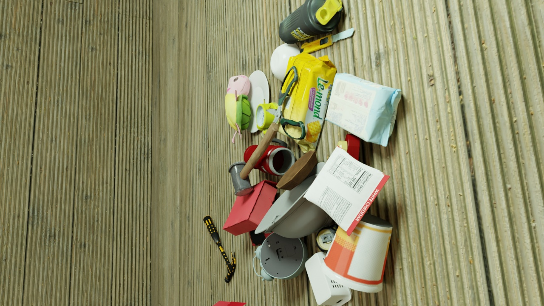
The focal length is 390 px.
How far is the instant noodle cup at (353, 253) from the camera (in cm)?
76.1
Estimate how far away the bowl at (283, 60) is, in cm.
112.7
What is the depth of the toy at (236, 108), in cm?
131.6
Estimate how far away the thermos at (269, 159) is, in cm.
114.7
